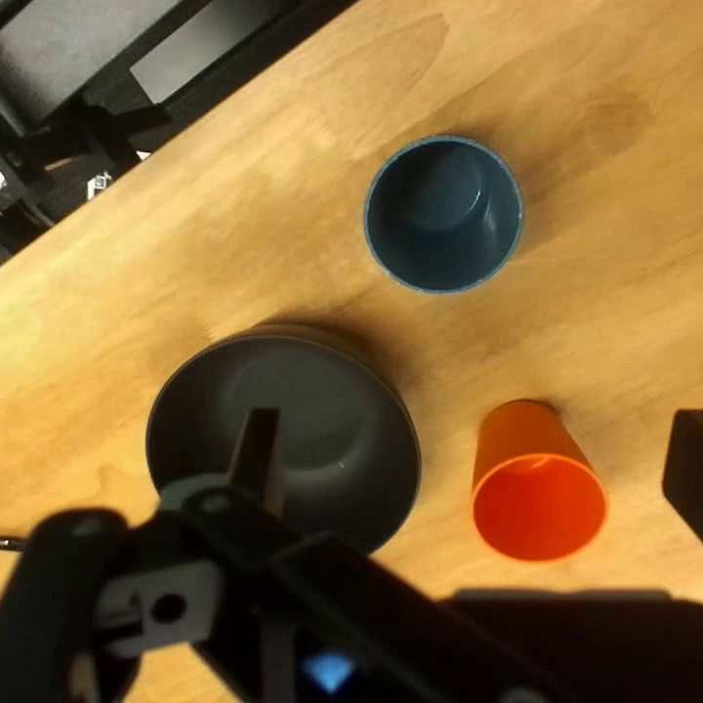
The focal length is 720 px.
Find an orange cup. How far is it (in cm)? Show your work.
Position in the image: (537, 494)
Opposite edges: (485, 419), (568, 555)
Size in pixels = √((568 - 485)² + (555 - 419)²) = 159 px
Real size ≈ 9.6 cm
Depth = focal length · real size / size in pixels = 720 · 9.6 / 159 = 43.5 cm
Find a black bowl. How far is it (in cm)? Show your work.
Position in the image: (281, 367)
Opposite edges: (163, 388), (419, 464)
Size in pixels = √((419 - 163)² + (464 - 388)²) = 267 px
Real size ≈ 16.2 cm
Depth = focal length · real size / size in pixels = 720 · 16.2 / 267 = 43.7 cm
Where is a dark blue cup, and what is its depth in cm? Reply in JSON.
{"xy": [441, 216], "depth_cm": 43.0}
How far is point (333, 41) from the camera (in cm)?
39.7
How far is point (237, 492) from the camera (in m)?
0.12
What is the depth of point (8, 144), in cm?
34.2
